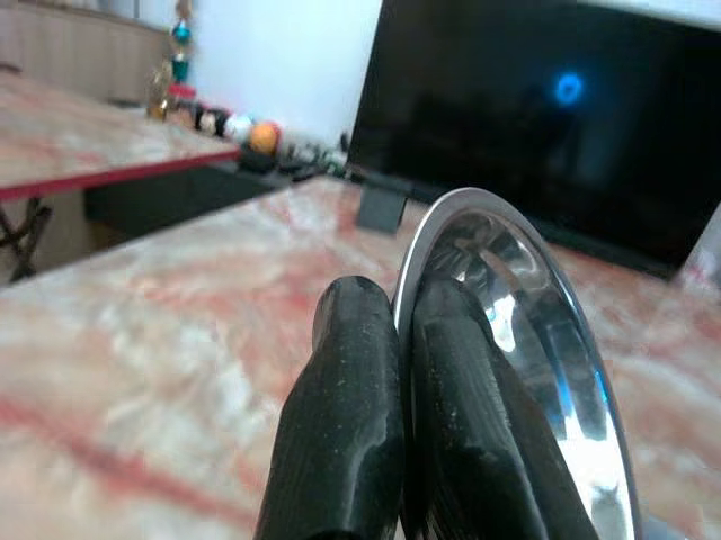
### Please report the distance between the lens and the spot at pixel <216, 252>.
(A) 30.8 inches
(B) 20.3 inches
(B)

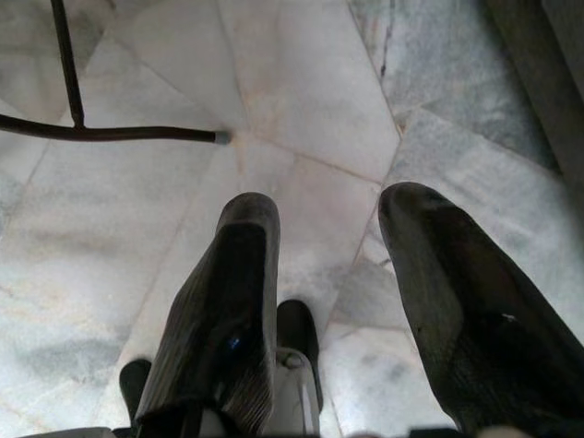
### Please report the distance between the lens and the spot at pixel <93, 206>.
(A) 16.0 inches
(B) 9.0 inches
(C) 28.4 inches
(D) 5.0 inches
(C)

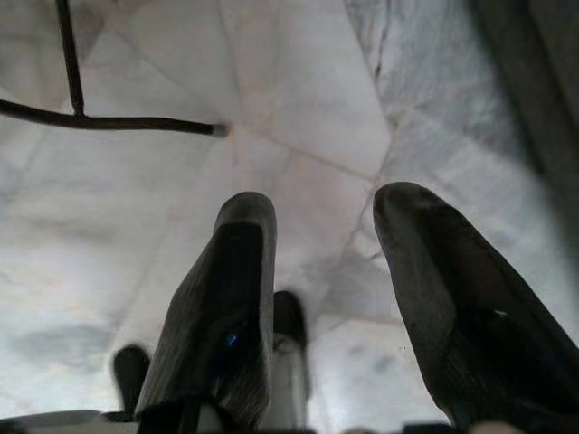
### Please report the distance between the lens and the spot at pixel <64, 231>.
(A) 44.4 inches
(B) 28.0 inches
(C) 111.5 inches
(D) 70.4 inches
(B)

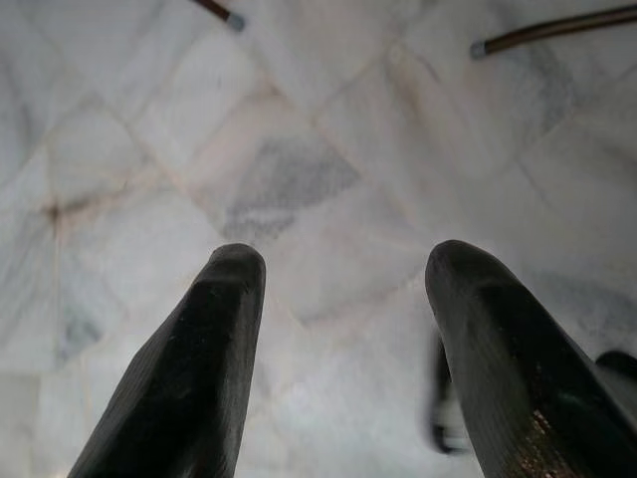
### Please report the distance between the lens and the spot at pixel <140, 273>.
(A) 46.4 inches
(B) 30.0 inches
(B)

